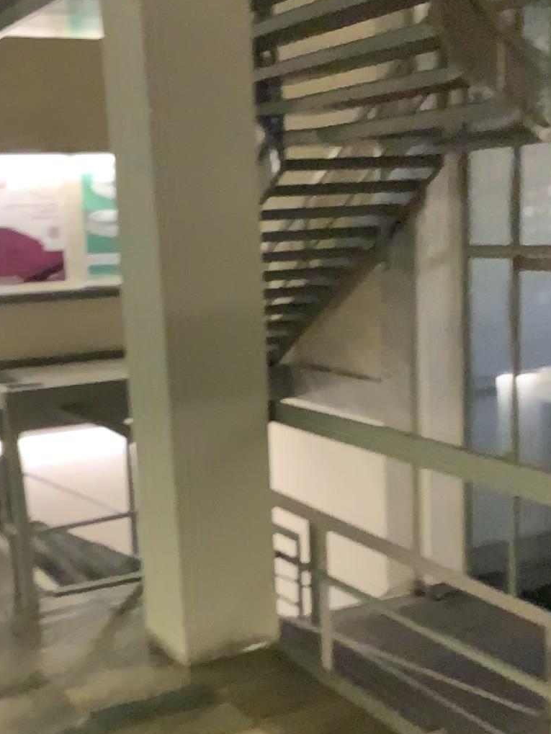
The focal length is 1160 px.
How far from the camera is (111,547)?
15.8 ft

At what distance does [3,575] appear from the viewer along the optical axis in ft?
15.4

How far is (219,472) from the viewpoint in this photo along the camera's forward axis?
12.8ft

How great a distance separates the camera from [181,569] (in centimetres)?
394

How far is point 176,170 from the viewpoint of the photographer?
381 centimetres

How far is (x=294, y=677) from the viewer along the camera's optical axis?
12.5 ft

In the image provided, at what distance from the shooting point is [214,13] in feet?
12.2

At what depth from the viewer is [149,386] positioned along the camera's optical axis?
401 cm

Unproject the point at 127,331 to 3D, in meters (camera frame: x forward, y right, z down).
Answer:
(4.07, -0.52, -0.12)

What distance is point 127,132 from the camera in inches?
152

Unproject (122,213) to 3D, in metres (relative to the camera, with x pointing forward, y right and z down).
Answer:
(3.93, -0.51, -0.51)
